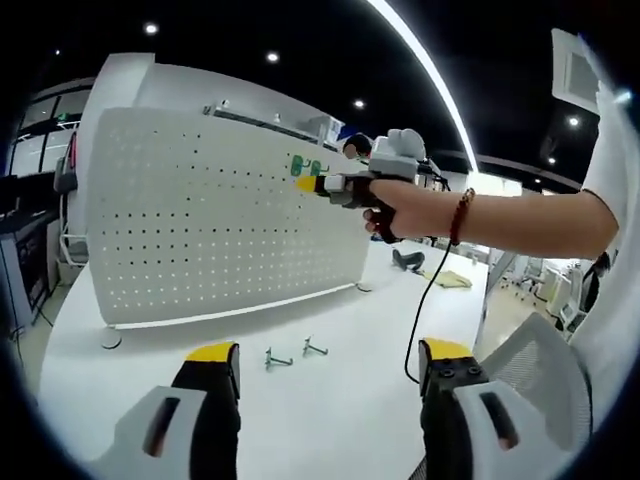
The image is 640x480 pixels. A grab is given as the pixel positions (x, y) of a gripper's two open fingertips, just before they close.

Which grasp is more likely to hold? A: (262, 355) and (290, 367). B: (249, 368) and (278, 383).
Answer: A

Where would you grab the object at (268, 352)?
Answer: [[262, 374], [273, 347]]

